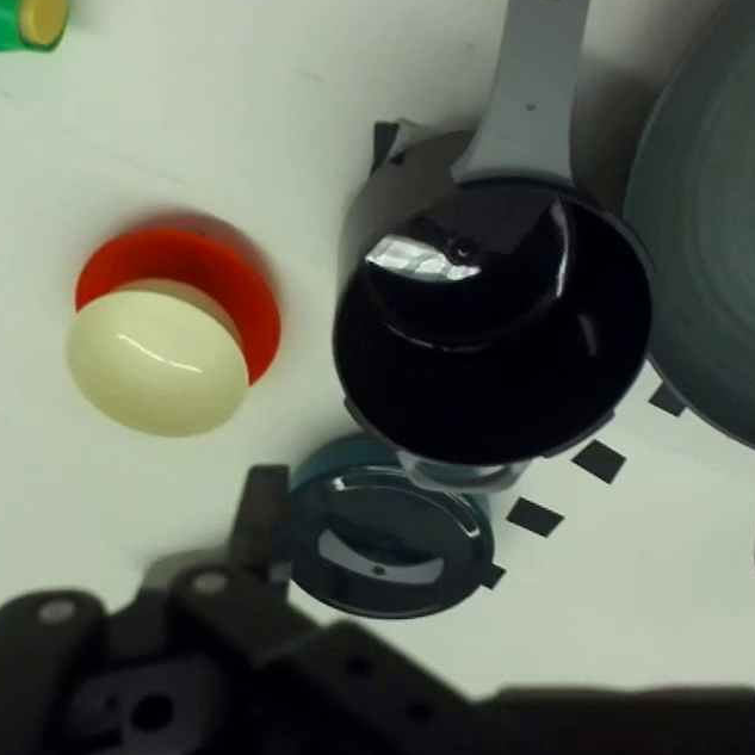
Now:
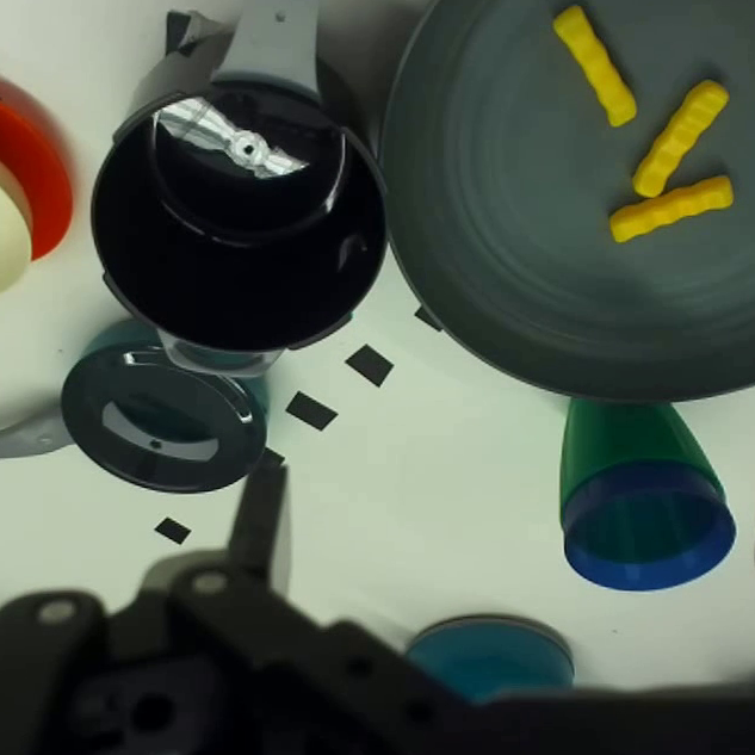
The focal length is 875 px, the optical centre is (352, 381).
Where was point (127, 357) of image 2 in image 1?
[336, 482]
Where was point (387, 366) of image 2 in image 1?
[618, 461]
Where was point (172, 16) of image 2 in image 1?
[379, 127]
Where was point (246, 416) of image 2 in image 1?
[473, 531]
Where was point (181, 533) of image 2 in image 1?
hidden
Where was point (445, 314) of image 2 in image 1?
[694, 395]
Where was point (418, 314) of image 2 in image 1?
[653, 400]
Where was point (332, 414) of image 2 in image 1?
[557, 518]
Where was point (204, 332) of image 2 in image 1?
[445, 448]
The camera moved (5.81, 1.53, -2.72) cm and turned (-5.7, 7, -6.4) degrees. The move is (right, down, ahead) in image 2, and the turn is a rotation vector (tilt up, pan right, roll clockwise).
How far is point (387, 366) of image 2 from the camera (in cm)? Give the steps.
Match in image 1: (618, 461)
Lens distortion: small
With the camera's turn undone = (618, 461) rotated by (5.7, -7, 6.4) degrees = (499, 395)
Disparity in x = 499 - 387 = 112 px
Pixels from centre = 499 - 352 = 147 px
Depth = (focal length * move right - pixels from centre * move ahead) / disparity = (875 * 5.81 - 147 * (-2.72)) / 112 = (5083.75 - (-399.84)) / 112 = 5483.59 / 112 = 49.0 cm
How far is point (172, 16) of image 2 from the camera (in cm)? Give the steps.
Match in image 1: (379, 127)
Lens distortion: small
With the camera's turn undone = (379, 127) rotated by (5.7, -7, 6.4) degrees = (305, 28)
Disparity in x = 305 - 172 = 133 px
Pixels from centre = 305 - 352 = -47 px
Depth = (focal length * move right - pixels from centre * move ahead) / disparity = (875 * 5.81 - (-47) * (-2.72)) / 133 = (5083.75 - 127.84) / 133 = 4955.91 / 133 = 37.3 cm
